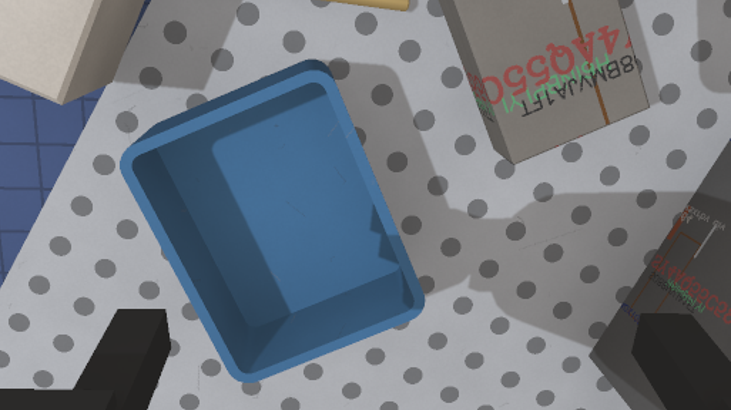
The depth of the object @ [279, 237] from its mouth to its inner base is 1.0 inches.
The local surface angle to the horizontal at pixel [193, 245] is 90 degrees.
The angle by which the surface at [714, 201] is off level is 90 degrees.
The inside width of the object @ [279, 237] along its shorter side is 2.2 inches.
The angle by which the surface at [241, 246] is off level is 0 degrees.
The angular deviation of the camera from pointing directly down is 21 degrees.
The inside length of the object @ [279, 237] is 2.9 inches.
